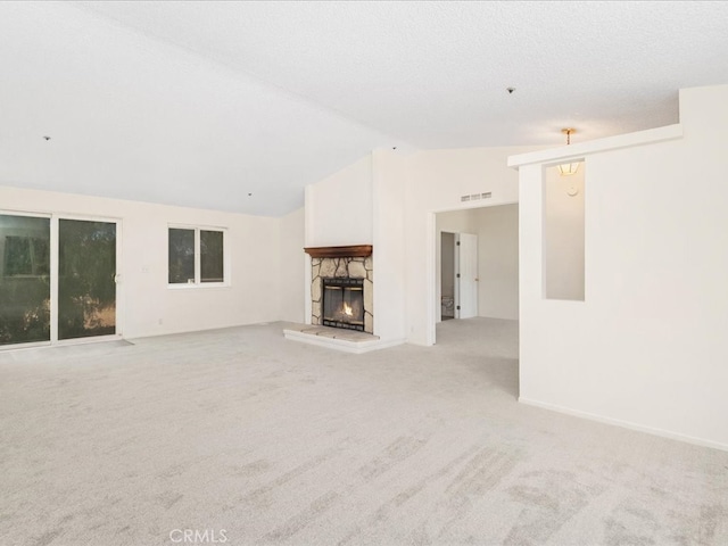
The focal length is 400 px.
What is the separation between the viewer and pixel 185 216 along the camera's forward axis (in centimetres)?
756

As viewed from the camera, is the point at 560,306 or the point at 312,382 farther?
the point at 312,382

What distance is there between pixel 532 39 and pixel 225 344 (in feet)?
18.3

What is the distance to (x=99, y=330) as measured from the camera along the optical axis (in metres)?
6.58

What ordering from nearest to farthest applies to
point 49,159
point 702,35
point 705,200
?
point 702,35 → point 705,200 → point 49,159

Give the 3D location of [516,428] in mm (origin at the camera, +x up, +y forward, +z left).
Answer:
(-1149, 2930, -1133)

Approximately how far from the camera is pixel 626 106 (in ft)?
11.2

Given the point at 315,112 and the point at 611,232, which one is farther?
the point at 315,112

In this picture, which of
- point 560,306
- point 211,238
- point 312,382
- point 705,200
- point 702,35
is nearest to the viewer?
point 702,35

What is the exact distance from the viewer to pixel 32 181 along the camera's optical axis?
562 centimetres

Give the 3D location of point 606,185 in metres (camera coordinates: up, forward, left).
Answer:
(0.67, 3.07, -1.88)

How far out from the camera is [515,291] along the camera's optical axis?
29.5 feet

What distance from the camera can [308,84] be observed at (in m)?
3.64

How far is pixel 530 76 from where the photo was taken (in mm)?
3037

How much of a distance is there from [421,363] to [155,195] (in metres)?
5.25

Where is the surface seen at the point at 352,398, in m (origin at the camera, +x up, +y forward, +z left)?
(-1.15, 3.62, 0.11)

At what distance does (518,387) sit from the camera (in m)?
3.92

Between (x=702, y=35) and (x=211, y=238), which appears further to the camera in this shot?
(x=211, y=238)

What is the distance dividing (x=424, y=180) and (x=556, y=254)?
2.20m

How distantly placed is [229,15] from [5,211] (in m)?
5.37

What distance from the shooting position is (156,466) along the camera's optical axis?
2.38 m

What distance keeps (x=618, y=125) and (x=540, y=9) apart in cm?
237

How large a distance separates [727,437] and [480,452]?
1643 millimetres
